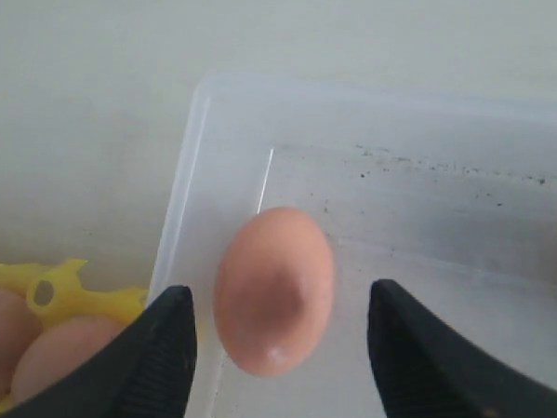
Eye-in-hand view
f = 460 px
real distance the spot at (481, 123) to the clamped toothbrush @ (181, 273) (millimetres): Can't see any clamped toothbrush.
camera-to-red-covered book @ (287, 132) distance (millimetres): Not in this picture.
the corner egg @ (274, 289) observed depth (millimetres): 154
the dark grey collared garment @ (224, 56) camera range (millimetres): Not in the image.
